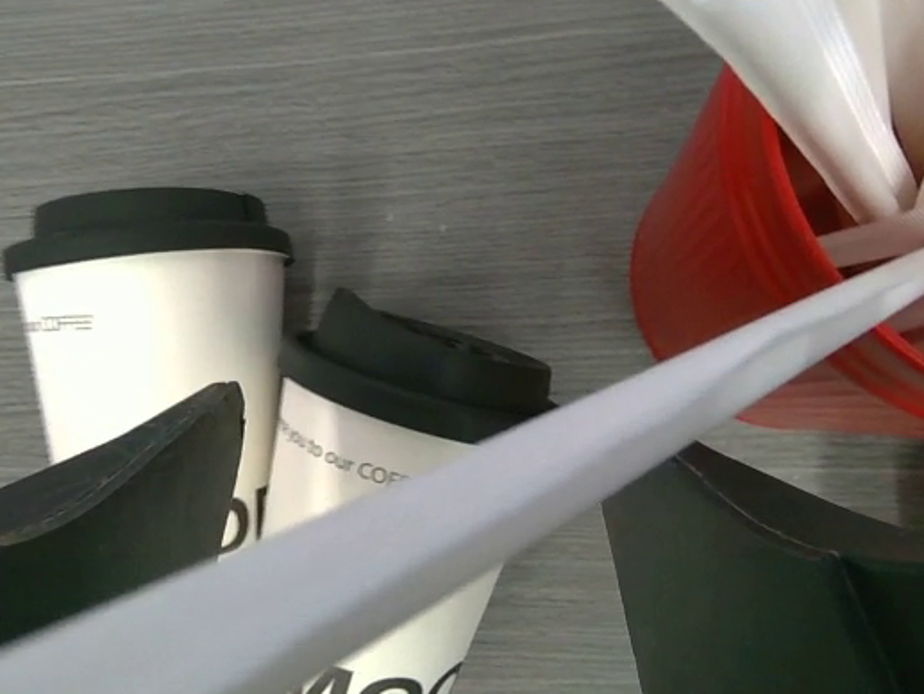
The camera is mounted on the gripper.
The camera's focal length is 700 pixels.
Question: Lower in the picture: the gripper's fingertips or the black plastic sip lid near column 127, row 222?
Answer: the gripper's fingertips

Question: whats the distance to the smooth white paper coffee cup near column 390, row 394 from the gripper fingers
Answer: ~2.0 centimetres

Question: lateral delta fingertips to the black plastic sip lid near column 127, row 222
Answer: left by 8.0 centimetres

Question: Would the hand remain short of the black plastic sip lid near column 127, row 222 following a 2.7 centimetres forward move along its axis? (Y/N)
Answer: Y

